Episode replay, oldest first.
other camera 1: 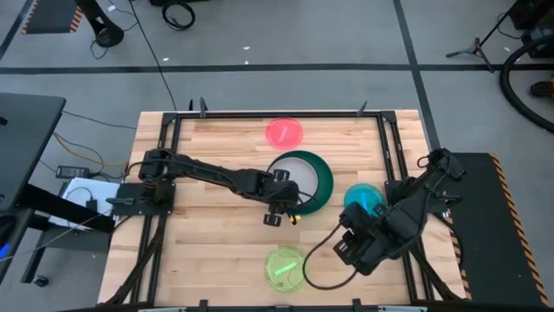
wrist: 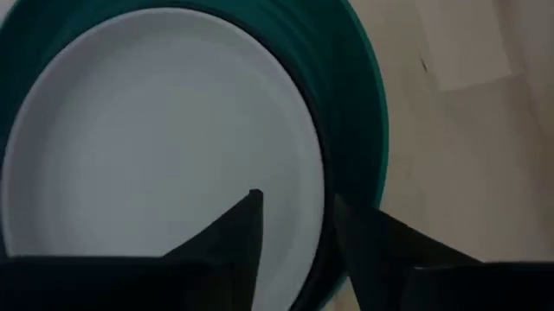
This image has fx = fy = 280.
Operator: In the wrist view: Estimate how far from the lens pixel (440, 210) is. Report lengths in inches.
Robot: 6.6
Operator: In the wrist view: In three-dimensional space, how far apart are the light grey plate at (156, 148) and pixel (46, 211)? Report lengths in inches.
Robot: 3.1
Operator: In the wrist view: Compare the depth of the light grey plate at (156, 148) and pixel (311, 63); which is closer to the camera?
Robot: pixel (311, 63)
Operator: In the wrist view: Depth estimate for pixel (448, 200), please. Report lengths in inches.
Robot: 6.6
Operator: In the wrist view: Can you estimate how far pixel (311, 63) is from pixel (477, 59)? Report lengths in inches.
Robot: 4.3
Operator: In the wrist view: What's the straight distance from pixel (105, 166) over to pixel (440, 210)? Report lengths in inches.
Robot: 8.3
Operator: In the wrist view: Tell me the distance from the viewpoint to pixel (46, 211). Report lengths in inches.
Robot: 6.8
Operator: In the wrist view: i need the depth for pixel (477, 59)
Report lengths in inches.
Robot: 6.8
